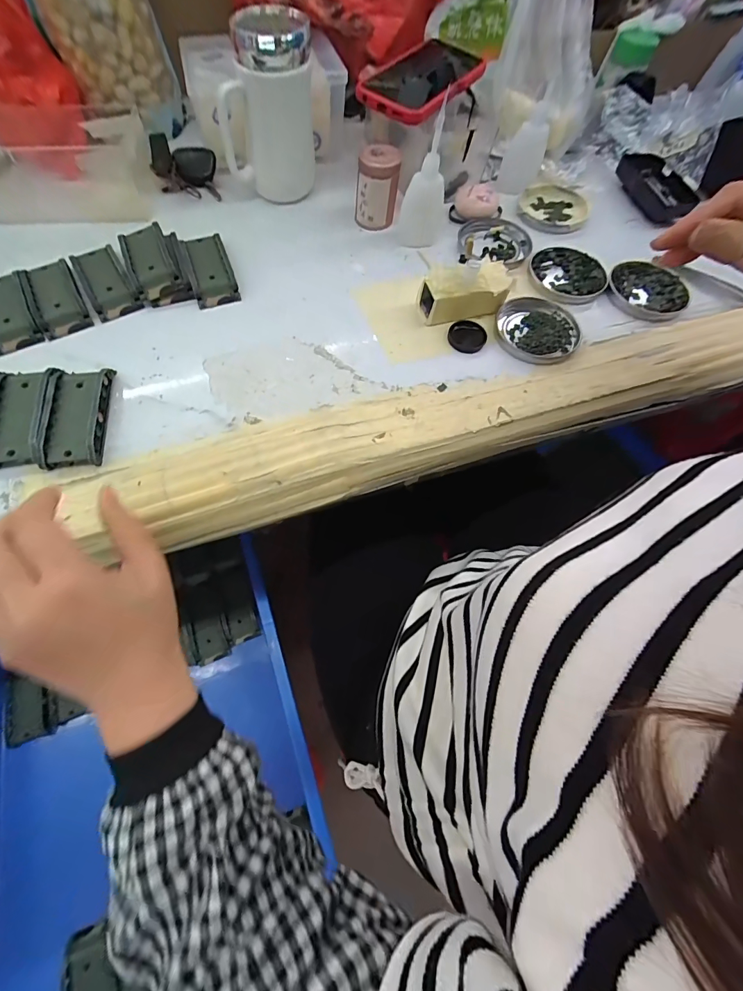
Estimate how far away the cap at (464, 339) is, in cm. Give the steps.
Edge pixels: (446, 337), (487, 337)
True size ≈ 3.9 cm
Size in pixels = 487 - 446 = 41 px
Focal length ≈ 390 px
Depth = focal length × true size / size in pixels = 390 × 3.9 / 41 = 37.1 cm
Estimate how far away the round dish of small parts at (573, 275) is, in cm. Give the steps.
Edge pixels: (530, 276), (608, 276)
True size ≈ 8.2 cm
Size in pixels = 608 - 530 = 78 px
Depth = focal length × true size / size in pixels = 390 × 8.2 / 78 = 41.0 cm
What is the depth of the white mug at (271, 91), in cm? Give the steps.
Edge pixels: (261, 4), (267, 201)
True size ≈ 21.2 cm
Size in pixels = √((267 - 261)² + (201 - 4)²) = 197 px
Depth = focal length × true size / size in pixels = 390 × 21.2 / 197 = 42.0 cm
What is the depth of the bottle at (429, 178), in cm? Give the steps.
Edge pixels: (447, 90), (415, 247)
True size ≈ 16.5 cm
Size in pixels = √((447 - 415)² + (247 - 90)²) = 160 px
Depth = focal length × true size / size in pixels = 390 × 16.5 / 160 = 40.2 cm
